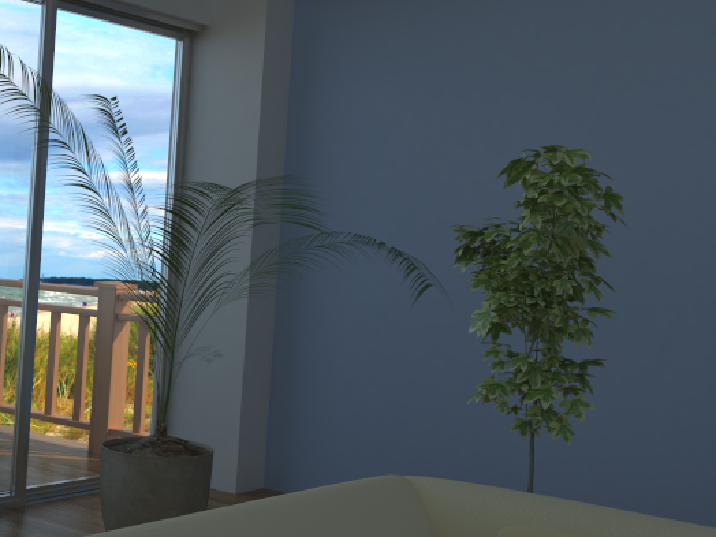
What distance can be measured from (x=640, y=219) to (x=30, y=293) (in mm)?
2261

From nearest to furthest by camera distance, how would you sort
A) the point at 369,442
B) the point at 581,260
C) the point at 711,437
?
the point at 581,260
the point at 711,437
the point at 369,442

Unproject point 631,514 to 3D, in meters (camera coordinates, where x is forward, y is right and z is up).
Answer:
(2.16, 0.47, -0.42)

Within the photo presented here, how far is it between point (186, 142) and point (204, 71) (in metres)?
0.32

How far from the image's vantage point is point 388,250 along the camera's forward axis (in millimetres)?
4978

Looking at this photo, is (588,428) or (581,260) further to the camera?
(588,428)

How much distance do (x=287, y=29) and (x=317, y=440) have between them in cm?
177

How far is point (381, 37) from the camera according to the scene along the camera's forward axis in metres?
5.01

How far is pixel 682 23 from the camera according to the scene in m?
4.37

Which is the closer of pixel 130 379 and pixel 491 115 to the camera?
pixel 491 115

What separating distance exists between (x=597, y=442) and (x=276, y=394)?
1428mm

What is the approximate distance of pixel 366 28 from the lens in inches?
199

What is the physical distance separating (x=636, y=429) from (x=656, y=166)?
0.94m

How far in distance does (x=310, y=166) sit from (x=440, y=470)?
1.38 m

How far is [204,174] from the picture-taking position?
5.24m

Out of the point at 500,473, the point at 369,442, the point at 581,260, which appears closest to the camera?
the point at 581,260

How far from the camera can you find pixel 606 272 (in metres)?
4.50

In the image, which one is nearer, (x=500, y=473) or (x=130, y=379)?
(x=500, y=473)

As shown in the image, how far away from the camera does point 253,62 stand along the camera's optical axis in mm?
5113

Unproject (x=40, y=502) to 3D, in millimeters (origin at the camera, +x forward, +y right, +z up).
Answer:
(4648, -1235, -911)

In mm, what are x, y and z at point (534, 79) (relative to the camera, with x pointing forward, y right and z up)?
(4657, 664, 714)

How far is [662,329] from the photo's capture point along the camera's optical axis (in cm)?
439

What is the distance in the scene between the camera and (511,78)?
4.71m
